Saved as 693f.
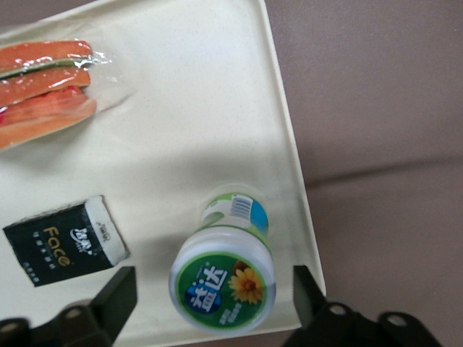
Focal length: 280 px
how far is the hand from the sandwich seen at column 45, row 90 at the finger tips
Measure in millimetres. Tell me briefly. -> Looks like 146 mm.
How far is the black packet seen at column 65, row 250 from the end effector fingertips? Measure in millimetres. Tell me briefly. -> 125 mm, roughly.
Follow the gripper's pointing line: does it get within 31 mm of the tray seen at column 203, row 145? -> Nope
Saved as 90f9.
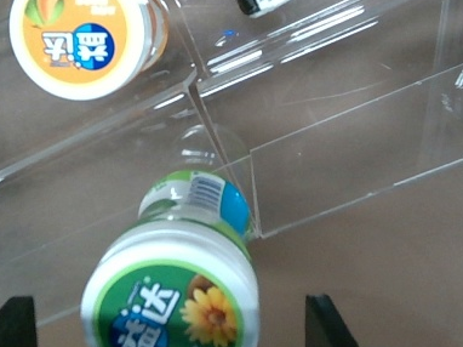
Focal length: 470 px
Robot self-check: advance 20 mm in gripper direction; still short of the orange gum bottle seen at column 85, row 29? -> Yep
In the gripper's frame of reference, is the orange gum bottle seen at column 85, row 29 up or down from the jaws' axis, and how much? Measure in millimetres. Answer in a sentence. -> Moving 92 mm up aligns it.
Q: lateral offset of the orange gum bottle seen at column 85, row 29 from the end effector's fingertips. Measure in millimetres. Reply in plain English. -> 37 mm left to line up with the orange gum bottle seen at column 85, row 29.
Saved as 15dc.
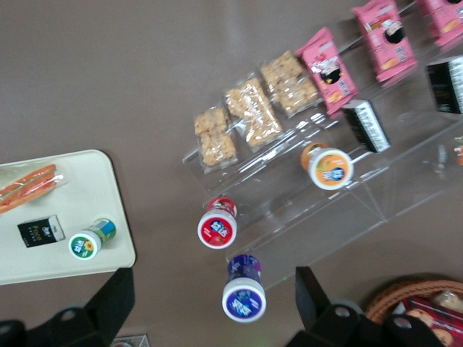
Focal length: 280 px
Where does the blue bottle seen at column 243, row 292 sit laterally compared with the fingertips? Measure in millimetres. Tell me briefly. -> Approximately 20 mm right.
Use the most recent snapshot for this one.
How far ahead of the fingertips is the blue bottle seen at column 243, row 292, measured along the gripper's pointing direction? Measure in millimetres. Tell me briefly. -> About 175 mm, forward only.
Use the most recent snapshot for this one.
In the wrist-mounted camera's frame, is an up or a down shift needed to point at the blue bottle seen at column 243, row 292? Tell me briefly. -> Should be down.
